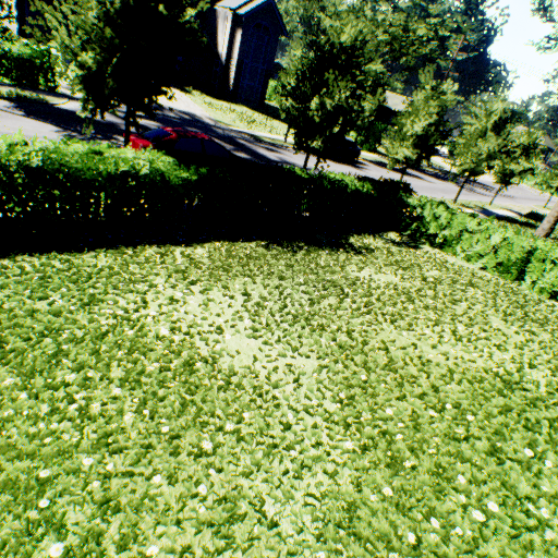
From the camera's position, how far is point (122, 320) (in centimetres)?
522

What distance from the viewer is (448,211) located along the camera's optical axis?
1256 cm

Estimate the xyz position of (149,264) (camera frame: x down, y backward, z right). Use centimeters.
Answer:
(-29, -722, -261)

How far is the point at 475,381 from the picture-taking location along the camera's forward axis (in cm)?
517

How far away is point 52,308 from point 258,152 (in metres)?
18.5

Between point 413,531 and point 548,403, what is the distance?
3.24 m

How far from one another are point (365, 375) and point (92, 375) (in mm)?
3590

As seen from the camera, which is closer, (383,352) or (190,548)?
(190,548)

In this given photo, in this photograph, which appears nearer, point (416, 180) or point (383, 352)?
point (383, 352)

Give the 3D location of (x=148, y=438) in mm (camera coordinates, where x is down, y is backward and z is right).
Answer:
(1628, -3573, -1315)

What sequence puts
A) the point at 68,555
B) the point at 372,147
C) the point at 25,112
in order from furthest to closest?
the point at 372,147 → the point at 25,112 → the point at 68,555

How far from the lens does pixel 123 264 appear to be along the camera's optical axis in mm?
6888

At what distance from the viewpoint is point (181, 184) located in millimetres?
8546

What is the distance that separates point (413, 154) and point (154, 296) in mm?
16156

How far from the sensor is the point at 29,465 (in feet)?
10.3

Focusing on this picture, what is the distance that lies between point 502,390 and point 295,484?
361 cm

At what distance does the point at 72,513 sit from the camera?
286 centimetres

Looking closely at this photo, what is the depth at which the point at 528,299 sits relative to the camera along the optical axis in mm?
9745

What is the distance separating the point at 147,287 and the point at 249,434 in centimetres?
365

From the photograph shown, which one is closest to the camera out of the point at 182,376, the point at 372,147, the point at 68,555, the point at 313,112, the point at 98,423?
the point at 68,555

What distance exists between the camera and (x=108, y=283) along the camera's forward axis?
6.09 m

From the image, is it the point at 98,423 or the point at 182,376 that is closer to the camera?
the point at 98,423

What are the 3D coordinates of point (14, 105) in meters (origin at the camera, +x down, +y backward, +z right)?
(-7.42, -15.60, -11.28)
